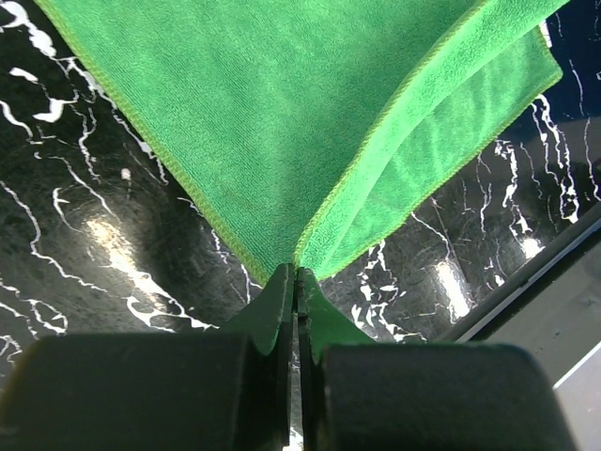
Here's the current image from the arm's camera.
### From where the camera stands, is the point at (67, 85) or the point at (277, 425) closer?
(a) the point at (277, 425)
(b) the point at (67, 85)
(a) the point at (277, 425)

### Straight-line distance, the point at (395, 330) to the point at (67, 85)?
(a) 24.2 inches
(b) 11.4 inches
(b) 11.4 inches

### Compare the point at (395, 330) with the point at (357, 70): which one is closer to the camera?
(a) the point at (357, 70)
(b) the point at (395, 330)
(a) the point at (357, 70)

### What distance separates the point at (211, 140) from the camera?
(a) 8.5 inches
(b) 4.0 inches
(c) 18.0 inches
(a) 8.5 inches

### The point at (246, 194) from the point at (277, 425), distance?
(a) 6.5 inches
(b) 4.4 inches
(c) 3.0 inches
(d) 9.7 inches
(a) 6.5 inches

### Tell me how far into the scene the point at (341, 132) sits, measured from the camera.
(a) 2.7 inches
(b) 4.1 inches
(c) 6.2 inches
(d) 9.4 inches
(d) 9.4 inches

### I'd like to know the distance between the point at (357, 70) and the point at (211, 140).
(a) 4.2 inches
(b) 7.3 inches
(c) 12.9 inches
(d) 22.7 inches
(a) 4.2 inches

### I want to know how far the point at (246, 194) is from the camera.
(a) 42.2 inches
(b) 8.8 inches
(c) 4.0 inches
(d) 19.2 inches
(b) 8.8 inches

